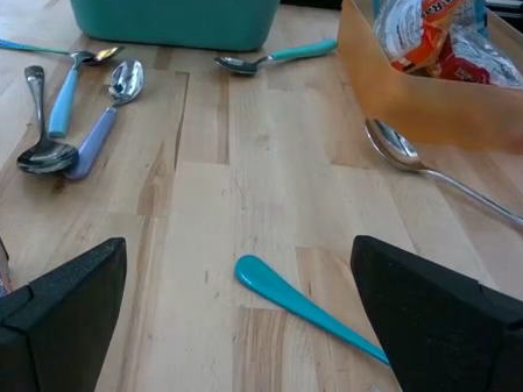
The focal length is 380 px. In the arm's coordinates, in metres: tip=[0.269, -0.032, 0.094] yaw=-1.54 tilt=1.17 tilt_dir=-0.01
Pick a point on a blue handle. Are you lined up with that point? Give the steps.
Blue handle: at (258, 276)
Spot straight below the gripper: (206, 391)
Error right in the picture ≈ 0.032 m
Error up in the picture ≈ 0.067 m
Picture right, in the arm's axes = (cos(yaw), sin(yaw)) = (cos(-1.54), sin(-1.54)) = (0.031, -1.000)
Picture up, in the arm's axes = (-sin(yaw), cos(yaw)) = (1.000, 0.031)
Move = error right × picture right + error up × picture up = 0.032 × (0.031, -1.000) + 0.067 × (1.000, 0.031) = (0.068, -0.030) m
Goal = tip + move = (0.269, -0.032) + (0.068, -0.030) = (0.337, -0.062) m
Length of the move = √(0.068² + (-0.030)²) = 0.074 m
Lined up (within 0.02 m)? 0.074 ≥ 0.02, so no
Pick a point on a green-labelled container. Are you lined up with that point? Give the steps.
Green-labelled container: at (214, 18)
Spot straight below the gripper: (206, 391)
Error right in the picture ≈ 0.006 m
Error up in the picture ≈ 0.385 m
Picture right, in the arm's axes = (cos(yaw), sin(yaw)) = (cos(-1.54), sin(-1.54)) = (0.031, -1.000)
Picture up, in the arm's axes = (-sin(yaw), cos(yaw)) = (1.000, 0.031)
Move = error right × picture right + error up × picture up = 0.006 × (0.031, -1.000) + 0.385 × (1.000, 0.031) = (0.385, 0.006) m
Goal = tip + move = (0.269, -0.032) + (0.385, 0.006) = (0.654, -0.026) m
Length of the move = √(0.385² + 0.006²) = 0.385 m
Lined up (within 0.02 m)? 0.385 ≥ 0.02, so no
